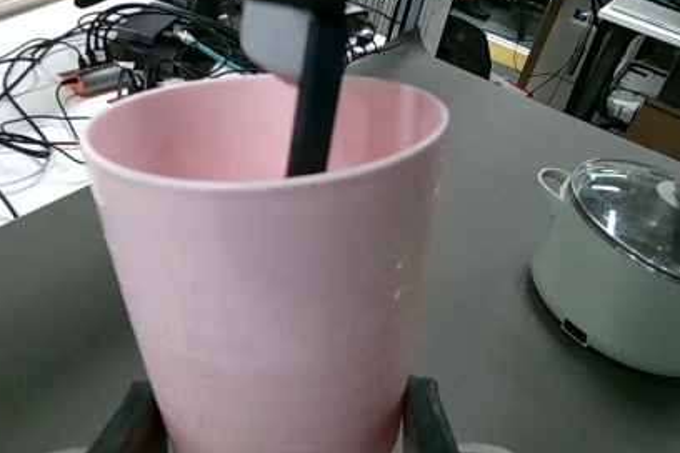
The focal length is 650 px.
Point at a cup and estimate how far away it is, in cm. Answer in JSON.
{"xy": [274, 287], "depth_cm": 10.2}
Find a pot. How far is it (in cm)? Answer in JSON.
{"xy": [607, 275], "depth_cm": 64.7}
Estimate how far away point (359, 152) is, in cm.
15.0
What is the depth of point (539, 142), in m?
1.11
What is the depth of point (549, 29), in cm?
280.8
